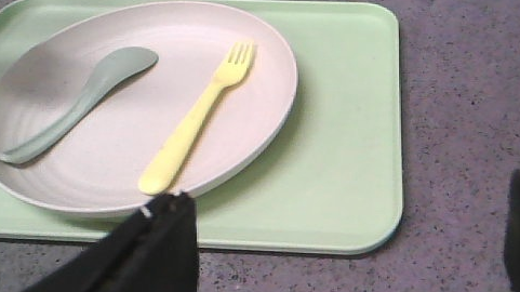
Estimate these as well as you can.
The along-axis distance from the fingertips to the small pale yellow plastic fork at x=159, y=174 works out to 0.220 metres.
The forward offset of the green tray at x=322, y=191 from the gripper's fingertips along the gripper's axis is 0.209 metres.
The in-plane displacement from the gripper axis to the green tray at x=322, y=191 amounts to 0.014 metres left and 0.123 metres down.
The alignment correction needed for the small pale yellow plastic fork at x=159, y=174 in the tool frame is 0.126 metres left and 0.116 metres down.
